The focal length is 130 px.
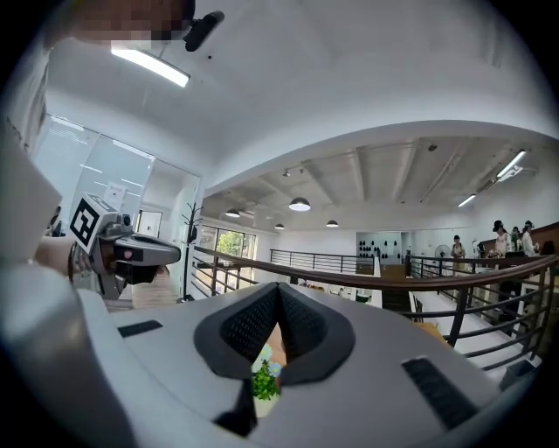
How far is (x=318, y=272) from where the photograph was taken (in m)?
0.976

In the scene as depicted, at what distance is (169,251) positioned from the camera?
173mm

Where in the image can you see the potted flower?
[263,382]

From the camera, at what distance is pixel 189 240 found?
6.602ft

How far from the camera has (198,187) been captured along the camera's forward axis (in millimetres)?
2315
